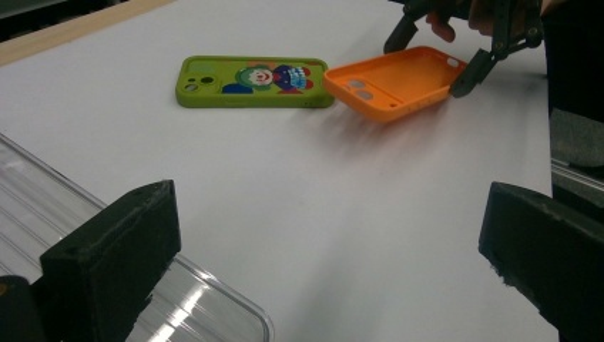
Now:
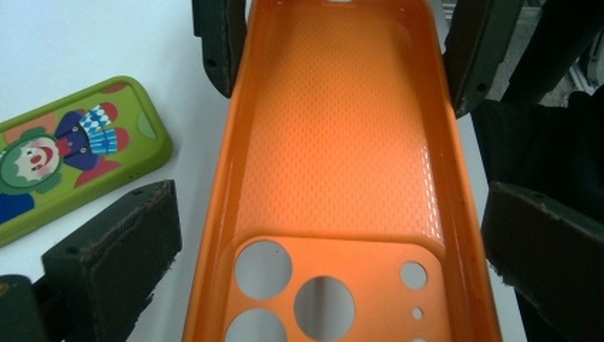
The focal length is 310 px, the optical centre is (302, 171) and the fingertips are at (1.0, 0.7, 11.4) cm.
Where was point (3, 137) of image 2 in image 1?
[247, 63]
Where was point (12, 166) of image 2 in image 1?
[247, 75]
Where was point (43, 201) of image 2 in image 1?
[258, 93]
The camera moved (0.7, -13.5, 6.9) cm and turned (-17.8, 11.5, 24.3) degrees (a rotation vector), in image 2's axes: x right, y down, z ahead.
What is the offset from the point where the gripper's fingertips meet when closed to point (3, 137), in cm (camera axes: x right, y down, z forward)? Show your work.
Match in image 1: (247, 63)
Lens distortion: small
With the camera's turn undone = (247, 63) rotated by (17.8, -11.5, -24.3) degrees = (90, -16)
Disparity in y = -16 - 137 = -153 px
Pixels from centre = -16 - 171 = -187 px
Depth = (focal length * move down - pixels from centre * move ahead) / disparity = (310 * (-13.5) - (-187) * 6.9) / (-153) = (-4185 - (-1290.3)) / (-153) = -2894.7 / (-153) = 18.9 cm
Right of the camera: about -18.4 cm
Down from the camera: about -2.1 cm
From the fingertips = (right, down, depth) - fingertips = (-18.4, -2.1, 18.9) - (1.0, 0.7, 11.4) = (-19.4, -2.8, 7.5) cm
Between the fingers? no
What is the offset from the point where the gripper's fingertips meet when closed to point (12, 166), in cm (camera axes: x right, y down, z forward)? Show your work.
Match in image 1: (247, 75)
Lens distortion: small
With the camera's turn undone = (247, 75) rotated by (17.8, -11.5, -24.3) degrees = (99, 0)
Disparity in y = 0 - 166 = -166 px
Pixels from centre = 0 - 171 = -171 px
Depth = (focal length * move down - pixels from centre * move ahead) / disparity = (310 * (-13.5) - (-171) * 6.9) / (-166) = (-4185 - (-1179.9)) / (-166) = -3005.1 / (-166) = 18.1 cm
Right of the camera: about -17.1 cm
Down from the camera: about -0.3 cm
From the fingertips = (right, down, depth) - fingertips = (-17.1, -0.3, 18.1) - (1.0, 0.7, 11.4) = (-18.1, -1.0, 6.7) cm
Between the fingers? no
